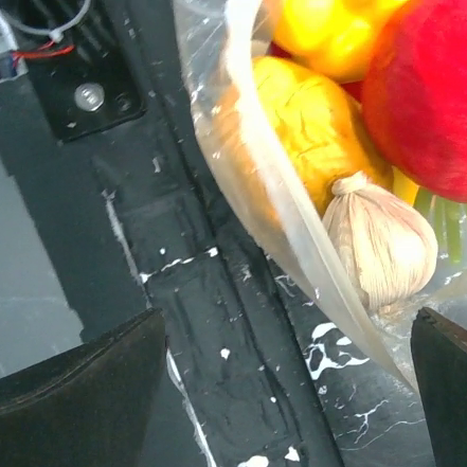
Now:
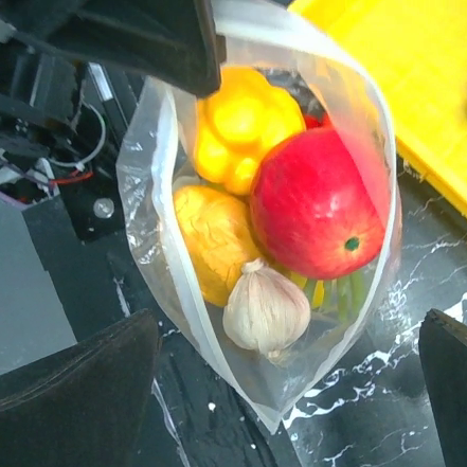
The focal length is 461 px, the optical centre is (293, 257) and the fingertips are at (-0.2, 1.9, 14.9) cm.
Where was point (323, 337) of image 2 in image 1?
[446, 285]
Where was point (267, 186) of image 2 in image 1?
[416, 51]
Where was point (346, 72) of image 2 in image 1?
out of view
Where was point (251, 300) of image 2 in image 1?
[356, 233]
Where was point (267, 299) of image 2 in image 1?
[380, 232]
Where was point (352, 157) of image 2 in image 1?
out of view
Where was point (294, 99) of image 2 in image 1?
out of view
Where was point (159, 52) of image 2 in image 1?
out of view
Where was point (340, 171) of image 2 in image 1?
out of view
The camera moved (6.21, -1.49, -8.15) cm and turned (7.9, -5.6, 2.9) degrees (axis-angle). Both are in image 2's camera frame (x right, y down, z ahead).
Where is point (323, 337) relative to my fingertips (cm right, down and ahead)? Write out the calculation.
Same point in image 1: (446, 285)
Lens distortion: small
With the camera's turn undone = (446, 285) rotated by (-7.9, 5.6, -2.9) degrees = (504, 343)
Parallax in x = 504 - 323 = 181 px
Pixels from centre = 504 - 293 = 211 px
Depth = (focal length × move right - pixels from centre × move ahead) / parallax = (461 × 6.21 - 211 × (-8.15)) / 181 = (2862.81 - (-1719.65)) / 181 = 4582.46 / 181 = 25.3 cm
Right of the camera = (x - centre x) × depth / focal length = (323 - 293) × 25.3 / 461 = 1.6 cm
Down from the camera = (y - centre y) × depth / focal length = (337 - 257) × 25.3 / 461 = 4.4 cm
From the fingertips = (right, down, depth) - fingertips = (1.6, 4.4, 25.3) - (-0.2, 1.9, 14.9) = (1.8, 2.5, 10.4) cm
Is that point where the fingertips would close? no
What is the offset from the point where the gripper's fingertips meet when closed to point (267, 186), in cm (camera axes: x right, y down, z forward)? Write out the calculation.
Same point in image 1: (416, 51)
Lens distortion: small
With the camera's turn undone = (416, 51) rotated by (-7.9, 5.6, -2.9) degrees = (449, 112)
Parallax in x = 449 - 267 = 182 px
Pixels from centre = 449 - 293 = 156 px
Depth = (focal length × move right - pixels from centre × move ahead) / parallax = (461 × 6.21 - 156 × (-8.15)) / 182 = (2862.81 - (-1271.4)) / 182 = 4134.21 / 182 = 22.7 cm
Right of the camera = (x - centre x) × depth / focal length = (267 - 293) × 22.7 / 461 = -1.3 cm
Down from the camera = (y - centre y) × depth / focal length = (186 - 257) × 22.7 / 461 = -3.5 cm
From the fingertips = (right, down, depth) - fingertips = (-1.3, -3.5, 22.7) - (-0.2, 1.9, 14.9) = (-1.1, -5.4, 7.8) cm
Is that point where the fingertips would close? no
